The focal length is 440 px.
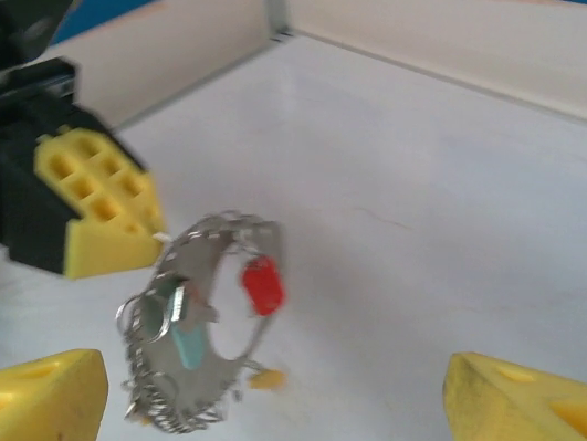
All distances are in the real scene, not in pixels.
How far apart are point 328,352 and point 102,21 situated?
2.086 ft

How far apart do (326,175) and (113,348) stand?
1.059ft

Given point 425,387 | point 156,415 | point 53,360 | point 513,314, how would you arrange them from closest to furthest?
point 53,360 < point 156,415 < point 425,387 < point 513,314

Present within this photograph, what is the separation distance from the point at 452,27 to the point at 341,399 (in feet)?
1.88

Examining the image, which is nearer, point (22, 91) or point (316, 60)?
point (22, 91)

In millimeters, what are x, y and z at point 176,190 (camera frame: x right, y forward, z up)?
(-158, 579, 40)

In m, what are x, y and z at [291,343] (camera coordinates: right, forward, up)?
(-0.002, 0.408, -0.115)

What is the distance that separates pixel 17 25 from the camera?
14.2 cm

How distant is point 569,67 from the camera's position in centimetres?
58.3

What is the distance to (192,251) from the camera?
206 millimetres

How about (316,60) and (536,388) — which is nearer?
(536,388)

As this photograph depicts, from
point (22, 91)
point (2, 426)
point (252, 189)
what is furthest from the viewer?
point (252, 189)

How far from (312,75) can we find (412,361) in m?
0.52

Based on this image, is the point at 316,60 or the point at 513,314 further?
the point at 316,60

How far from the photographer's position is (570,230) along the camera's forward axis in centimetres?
46.3

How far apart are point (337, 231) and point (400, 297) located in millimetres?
107

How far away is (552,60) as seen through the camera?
59.3 centimetres

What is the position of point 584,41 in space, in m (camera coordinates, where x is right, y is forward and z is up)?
(0.361, 0.554, 0.223)

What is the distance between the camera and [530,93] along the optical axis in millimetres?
642

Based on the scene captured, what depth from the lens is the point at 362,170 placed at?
22.15 inches

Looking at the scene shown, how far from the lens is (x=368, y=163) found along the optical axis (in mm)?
571

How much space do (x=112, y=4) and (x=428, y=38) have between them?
0.52 m

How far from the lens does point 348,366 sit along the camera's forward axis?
1.269 feet
